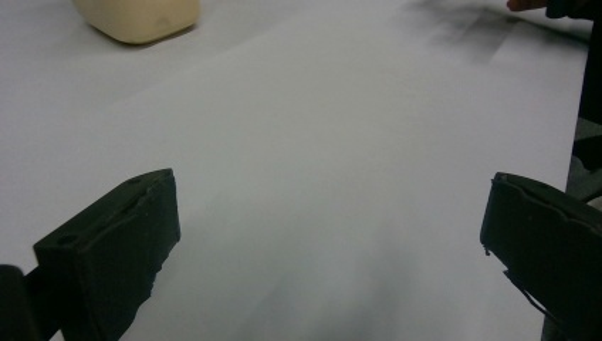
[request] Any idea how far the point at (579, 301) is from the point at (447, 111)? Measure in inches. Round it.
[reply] 8
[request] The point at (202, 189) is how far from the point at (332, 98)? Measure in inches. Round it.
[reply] 5
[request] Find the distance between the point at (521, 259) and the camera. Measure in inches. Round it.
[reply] 3
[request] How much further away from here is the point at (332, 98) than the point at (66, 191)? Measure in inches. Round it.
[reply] 3
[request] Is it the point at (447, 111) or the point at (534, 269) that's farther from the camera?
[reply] point at (447, 111)
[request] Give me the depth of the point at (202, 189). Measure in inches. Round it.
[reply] 7
